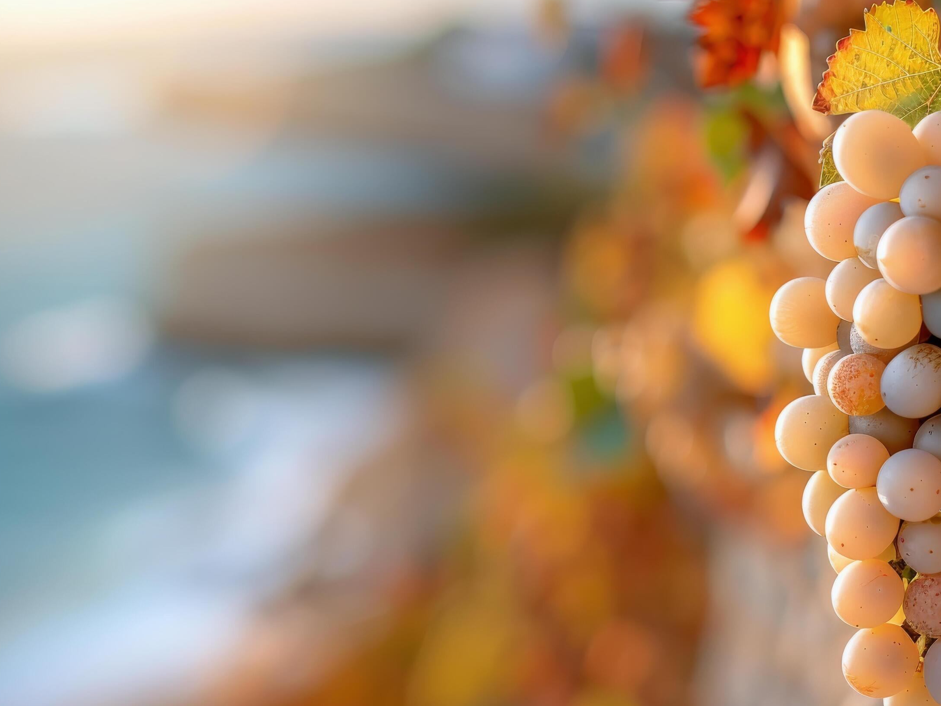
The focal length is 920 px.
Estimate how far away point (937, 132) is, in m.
0.200
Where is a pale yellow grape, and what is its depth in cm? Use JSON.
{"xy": [876, 153], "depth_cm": 19.4}
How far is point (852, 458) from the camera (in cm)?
20.4
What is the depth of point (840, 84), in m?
0.215
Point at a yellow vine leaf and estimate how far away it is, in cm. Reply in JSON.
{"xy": [922, 70], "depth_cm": 21.4}
